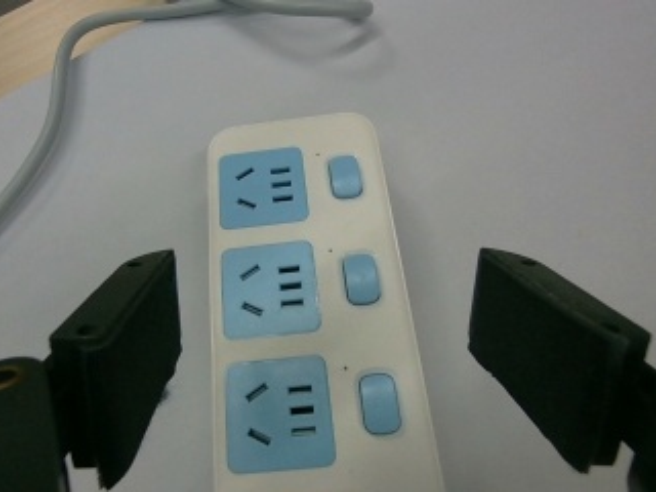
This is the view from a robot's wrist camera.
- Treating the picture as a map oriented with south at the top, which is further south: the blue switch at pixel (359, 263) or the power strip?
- the blue switch
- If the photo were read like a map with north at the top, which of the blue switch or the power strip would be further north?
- the blue switch
